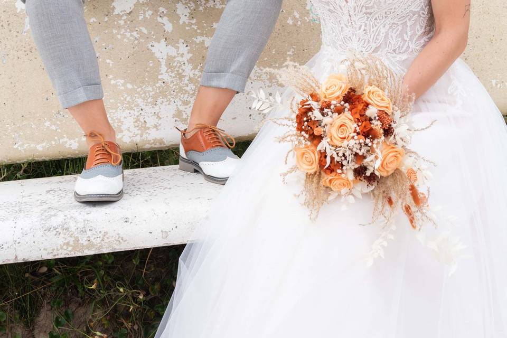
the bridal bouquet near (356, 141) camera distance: 166 cm
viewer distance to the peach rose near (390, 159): 166 cm
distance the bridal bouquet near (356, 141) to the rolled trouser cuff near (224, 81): 75 cm
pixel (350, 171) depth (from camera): 170 cm
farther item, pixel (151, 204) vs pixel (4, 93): Pixel (4, 93)
